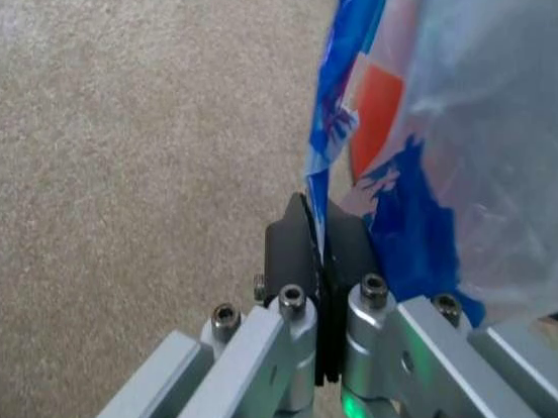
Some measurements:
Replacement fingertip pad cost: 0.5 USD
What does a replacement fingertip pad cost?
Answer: A replacement fingertip pad costs 0.5 USD.
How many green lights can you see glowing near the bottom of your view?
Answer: Just one
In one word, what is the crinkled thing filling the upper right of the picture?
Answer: Plastic
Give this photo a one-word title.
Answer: Grasp
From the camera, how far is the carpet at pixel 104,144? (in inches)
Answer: 13.9 inches
